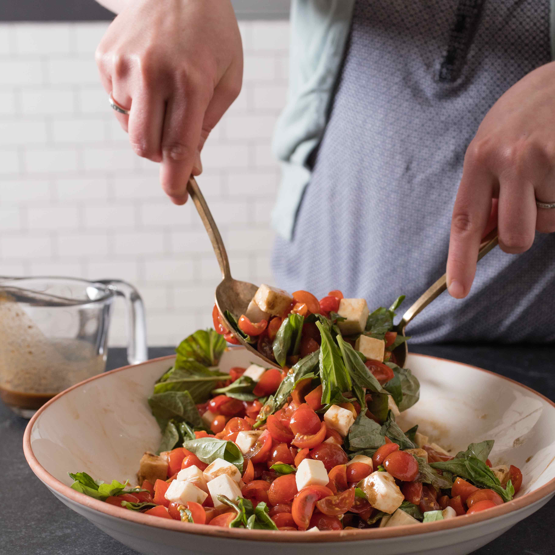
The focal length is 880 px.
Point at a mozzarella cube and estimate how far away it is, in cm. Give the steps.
Position in the image: (382, 491)
Endpoints: (367, 476), (398, 508)
Size in the image = sqrt((398 - 367)**2 + (508 - 476)**2) = 45 px
True size ~ 2.7 cm
Depth = focal length * true size / size in the image = 880 * 2.7 / 45 = 52.8 cm
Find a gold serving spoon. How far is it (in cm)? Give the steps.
Position in the image: (228, 286)
Endpoints: (192, 176), (270, 364)
Size in the image = sqrt((270 - 192)**2 + (364 - 176)**2) = 204 px
True size ~ 16.1 cm
Depth = focal length * true size / size in the image = 880 * 16.1 / 204 = 69.5 cm
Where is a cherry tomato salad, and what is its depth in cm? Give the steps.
Position in the image: (299, 428)
Endpoints: (69, 474), (519, 471)
Size in the image = sqrt((519 - 69)**2 + (474 - 471)**2) = 450 px
True size ~ 30.4 cm
Depth = focal length * true size / size in the image = 880 * 30.4 / 450 = 59.4 cm
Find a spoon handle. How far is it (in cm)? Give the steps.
Position in the image: (443, 285)
Endpoints: (396, 327), (496, 234)
Size in the image = sqrt((496 - 396)**2 + (327 - 234)**2) = 137 px
True size ~ 10.4 cm
Depth = focal length * true size / size in the image = 880 * 10.4 / 137 = 66.8 cm
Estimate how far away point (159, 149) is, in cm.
66.1
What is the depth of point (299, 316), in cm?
63.7
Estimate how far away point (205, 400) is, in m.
0.714
